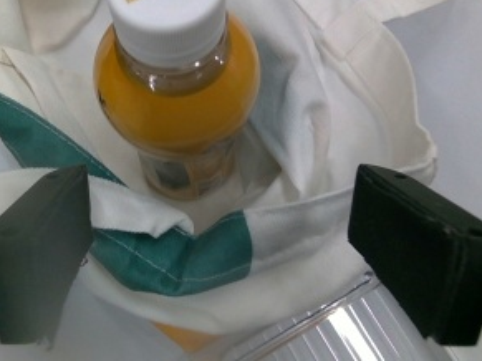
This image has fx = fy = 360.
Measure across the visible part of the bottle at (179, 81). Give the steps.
Actual span ≈ 5.5 cm
Endpoints: (95, 81), (259, 81)
Span in pixels = 259 - 95 = 164 px
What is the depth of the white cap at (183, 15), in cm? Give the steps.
Actual span ≈ 2.7 cm
Endpoints: (111, 15), (224, 15)
Span in pixels = 224 - 111 = 113 px
Depth = focal length × actual span / span in pixels = 360 × 2.7 / 113 = 8.6 cm
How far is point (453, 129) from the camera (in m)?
0.244
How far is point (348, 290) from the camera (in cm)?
15.0
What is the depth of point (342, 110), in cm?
20.6
